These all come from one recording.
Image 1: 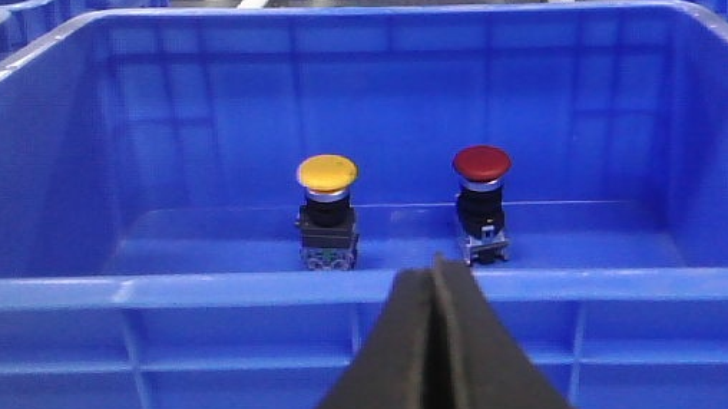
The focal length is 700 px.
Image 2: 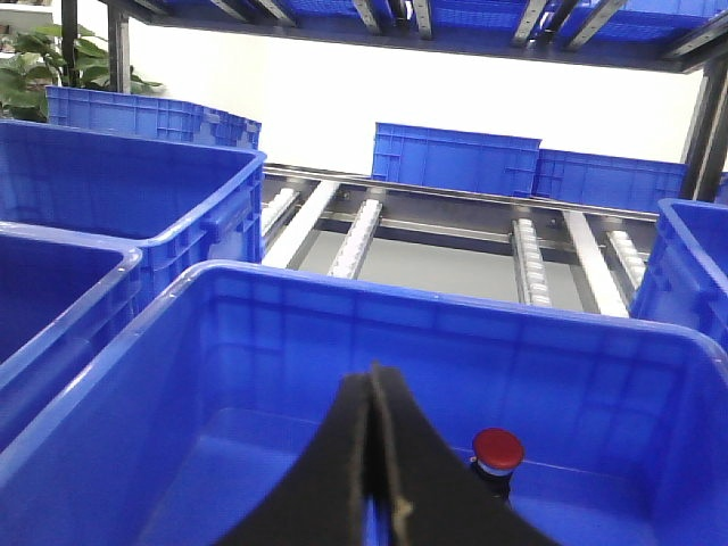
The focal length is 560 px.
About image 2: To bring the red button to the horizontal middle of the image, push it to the left.
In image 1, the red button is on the right.
